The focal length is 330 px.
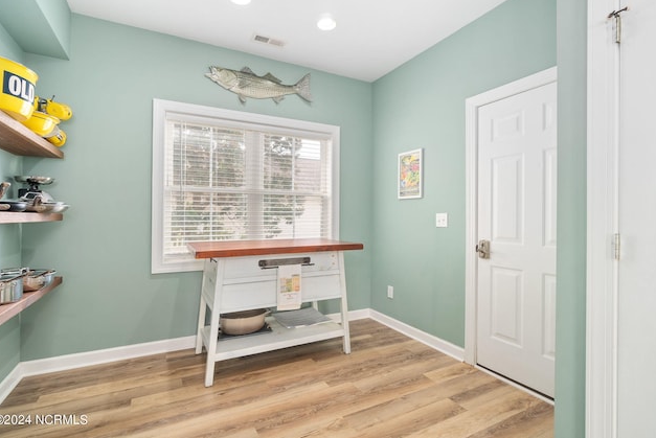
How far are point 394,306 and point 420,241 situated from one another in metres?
0.77

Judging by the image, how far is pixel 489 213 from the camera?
2478 millimetres

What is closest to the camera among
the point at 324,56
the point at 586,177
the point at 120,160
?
the point at 586,177

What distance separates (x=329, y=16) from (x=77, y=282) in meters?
2.81

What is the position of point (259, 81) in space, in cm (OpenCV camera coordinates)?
(-65, -133, 313)

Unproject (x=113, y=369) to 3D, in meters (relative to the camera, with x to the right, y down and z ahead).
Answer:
(-1.61, 1.13, 2.46)

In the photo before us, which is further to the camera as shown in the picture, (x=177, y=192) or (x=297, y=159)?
(x=297, y=159)

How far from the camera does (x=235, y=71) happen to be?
303 cm

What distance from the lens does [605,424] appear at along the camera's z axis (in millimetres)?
1179

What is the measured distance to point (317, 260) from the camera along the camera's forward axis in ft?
8.54

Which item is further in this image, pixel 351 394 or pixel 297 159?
pixel 297 159

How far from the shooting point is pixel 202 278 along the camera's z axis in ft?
9.51

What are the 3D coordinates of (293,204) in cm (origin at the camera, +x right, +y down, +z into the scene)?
(-36, -15, 338)

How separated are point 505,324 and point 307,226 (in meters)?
1.98

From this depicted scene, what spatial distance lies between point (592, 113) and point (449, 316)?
6.52 ft

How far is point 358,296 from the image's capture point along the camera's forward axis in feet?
12.1

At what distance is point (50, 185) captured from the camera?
2407mm

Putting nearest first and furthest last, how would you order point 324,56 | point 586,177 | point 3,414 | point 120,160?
point 586,177 → point 3,414 → point 120,160 → point 324,56

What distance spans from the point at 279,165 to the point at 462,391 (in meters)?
2.45

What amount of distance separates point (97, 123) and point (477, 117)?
2.97 meters

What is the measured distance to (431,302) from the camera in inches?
116

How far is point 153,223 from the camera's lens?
106 inches

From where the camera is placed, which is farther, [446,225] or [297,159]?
[297,159]
